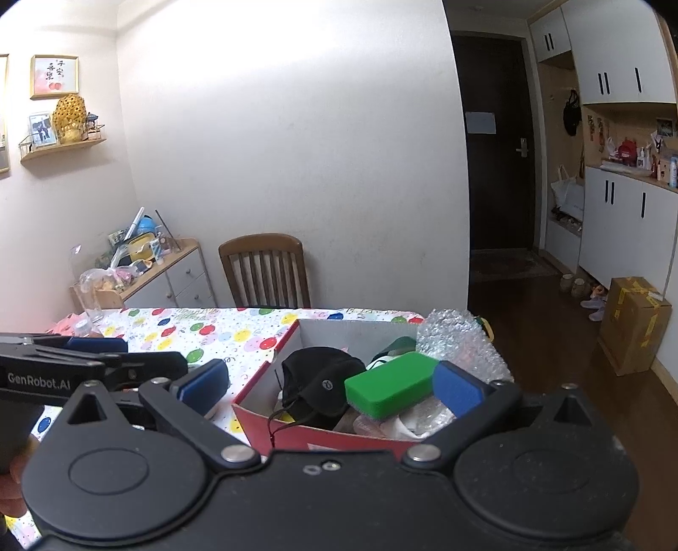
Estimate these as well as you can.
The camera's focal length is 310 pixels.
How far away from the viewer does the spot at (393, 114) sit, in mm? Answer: 1117
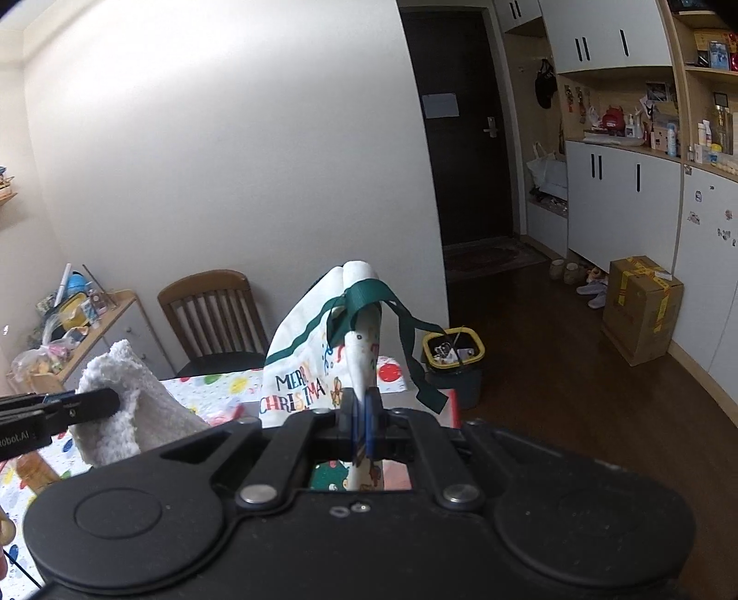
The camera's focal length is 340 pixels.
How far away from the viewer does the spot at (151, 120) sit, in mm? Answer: 939
